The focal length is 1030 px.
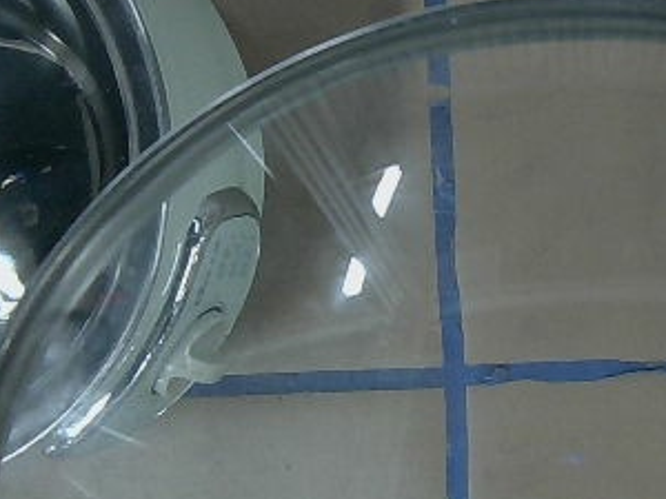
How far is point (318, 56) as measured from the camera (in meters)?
0.210

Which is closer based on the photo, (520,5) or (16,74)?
(520,5)

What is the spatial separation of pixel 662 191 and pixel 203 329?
20.6 cm

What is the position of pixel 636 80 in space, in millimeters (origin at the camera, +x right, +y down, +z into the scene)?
(130, -73, 434)

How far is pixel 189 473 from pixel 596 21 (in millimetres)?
341

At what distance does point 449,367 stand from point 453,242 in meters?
0.058

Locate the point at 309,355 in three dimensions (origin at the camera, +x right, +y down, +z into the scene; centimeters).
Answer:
(-1.1, 5.0, 48.5)

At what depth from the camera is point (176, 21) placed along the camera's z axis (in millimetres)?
382

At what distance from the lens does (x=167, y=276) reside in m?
0.357

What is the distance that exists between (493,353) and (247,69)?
17.1 cm

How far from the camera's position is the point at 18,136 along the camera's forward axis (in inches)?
17.90

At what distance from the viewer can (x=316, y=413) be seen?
48.6 cm

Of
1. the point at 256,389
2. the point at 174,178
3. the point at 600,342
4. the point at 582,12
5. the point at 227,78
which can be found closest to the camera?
the point at 582,12

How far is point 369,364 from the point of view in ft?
1.578

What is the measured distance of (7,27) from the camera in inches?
17.54

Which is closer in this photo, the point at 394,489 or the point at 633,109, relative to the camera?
the point at 633,109

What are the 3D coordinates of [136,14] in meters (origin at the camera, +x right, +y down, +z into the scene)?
(-0.062, -0.075, 0.349)

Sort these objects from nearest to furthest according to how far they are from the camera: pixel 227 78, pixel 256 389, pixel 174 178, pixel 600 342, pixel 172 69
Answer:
pixel 174 178 → pixel 172 69 → pixel 227 78 → pixel 600 342 → pixel 256 389

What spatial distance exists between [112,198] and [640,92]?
28.4 cm

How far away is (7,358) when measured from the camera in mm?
217

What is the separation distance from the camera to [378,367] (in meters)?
0.480

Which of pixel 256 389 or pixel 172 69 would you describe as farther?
pixel 256 389

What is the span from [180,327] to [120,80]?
9.3cm
